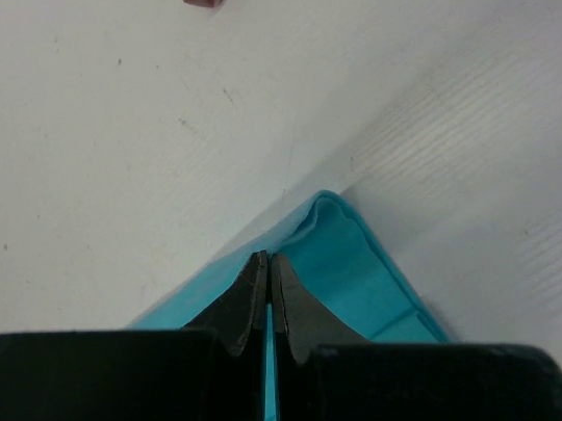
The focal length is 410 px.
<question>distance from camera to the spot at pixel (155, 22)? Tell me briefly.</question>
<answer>From where the picture was taken, the spot at pixel (155, 22) is about 300 mm away.</answer>
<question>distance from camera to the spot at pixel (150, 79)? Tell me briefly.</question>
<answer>From where the picture was taken, the spot at pixel (150, 79) is about 308 mm away.</answer>
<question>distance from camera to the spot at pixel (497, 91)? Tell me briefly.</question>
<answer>From where the picture was taken, the spot at pixel (497, 91) is about 205 mm away.</answer>
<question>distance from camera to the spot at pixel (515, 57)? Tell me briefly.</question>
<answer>From where the picture was taken, the spot at pixel (515, 57) is about 200 mm away.</answer>
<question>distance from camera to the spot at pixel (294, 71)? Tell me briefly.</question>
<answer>From where the picture was taken, the spot at pixel (294, 71) is about 254 mm away.</answer>
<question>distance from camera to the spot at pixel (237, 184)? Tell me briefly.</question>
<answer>From where the picture was taken, the spot at pixel (237, 184) is about 281 mm away.</answer>
